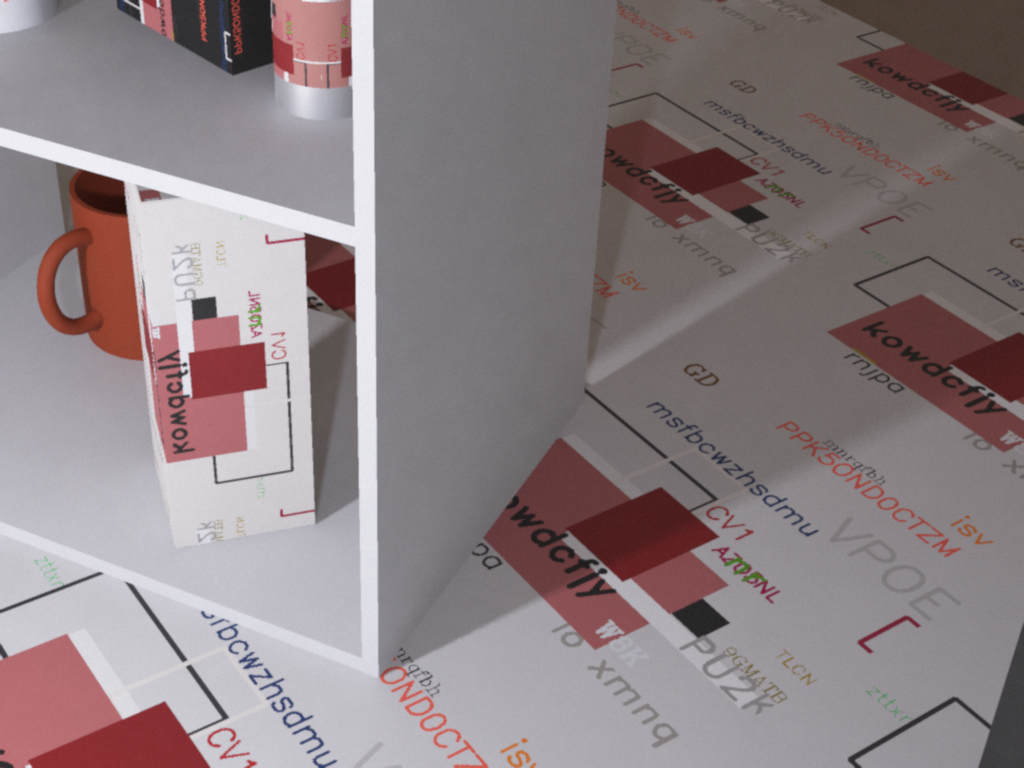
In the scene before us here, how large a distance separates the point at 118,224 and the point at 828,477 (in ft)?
1.376

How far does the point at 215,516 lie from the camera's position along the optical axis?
2.664 ft

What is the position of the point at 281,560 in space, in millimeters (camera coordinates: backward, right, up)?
(-813, -116, -89)

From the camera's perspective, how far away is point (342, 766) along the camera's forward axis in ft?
2.354

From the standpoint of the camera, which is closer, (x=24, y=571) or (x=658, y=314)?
(x=24, y=571)

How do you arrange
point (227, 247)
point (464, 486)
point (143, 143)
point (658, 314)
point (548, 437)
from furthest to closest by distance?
1. point (658, 314)
2. point (548, 437)
3. point (464, 486)
4. point (227, 247)
5. point (143, 143)

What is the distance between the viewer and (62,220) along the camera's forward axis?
1.055 m

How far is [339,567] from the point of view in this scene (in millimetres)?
811

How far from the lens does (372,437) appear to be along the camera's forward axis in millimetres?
680

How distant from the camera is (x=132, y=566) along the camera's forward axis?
0.805 meters

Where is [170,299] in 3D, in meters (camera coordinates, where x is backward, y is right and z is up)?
(-0.732, -0.155, 0.038)

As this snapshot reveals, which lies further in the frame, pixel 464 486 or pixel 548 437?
pixel 548 437

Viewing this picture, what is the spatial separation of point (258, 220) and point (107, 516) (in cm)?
20.4

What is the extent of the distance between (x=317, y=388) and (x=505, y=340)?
7.10 inches

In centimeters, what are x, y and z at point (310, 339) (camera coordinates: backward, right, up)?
(-97.5, -12.2, 2.7)

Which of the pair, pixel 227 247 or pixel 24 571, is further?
pixel 24 571

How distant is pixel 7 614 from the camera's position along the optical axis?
0.786 m

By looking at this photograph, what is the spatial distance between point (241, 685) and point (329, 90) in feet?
0.913

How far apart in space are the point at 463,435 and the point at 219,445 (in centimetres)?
12.0

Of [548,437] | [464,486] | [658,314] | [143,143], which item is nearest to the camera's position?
[143,143]

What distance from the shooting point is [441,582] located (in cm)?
80.6

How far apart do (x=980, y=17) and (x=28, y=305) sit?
2.568 m

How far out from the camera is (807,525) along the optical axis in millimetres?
866
